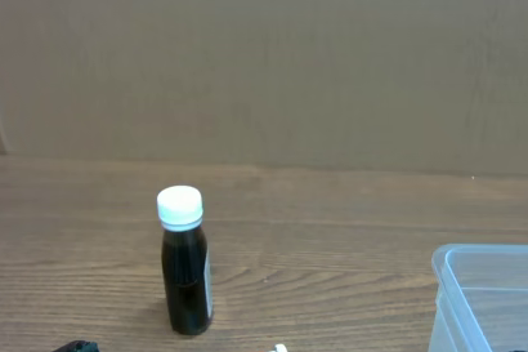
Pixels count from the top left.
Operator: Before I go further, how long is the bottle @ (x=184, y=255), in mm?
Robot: 116 mm
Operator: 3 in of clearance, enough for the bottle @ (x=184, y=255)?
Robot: yep
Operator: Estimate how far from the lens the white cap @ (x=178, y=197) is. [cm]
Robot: 28.5 cm
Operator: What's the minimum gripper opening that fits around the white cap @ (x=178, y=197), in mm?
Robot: 29 mm
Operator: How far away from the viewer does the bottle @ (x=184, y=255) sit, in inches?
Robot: 11.5 in
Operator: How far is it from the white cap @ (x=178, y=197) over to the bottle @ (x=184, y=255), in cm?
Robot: 4.1 cm
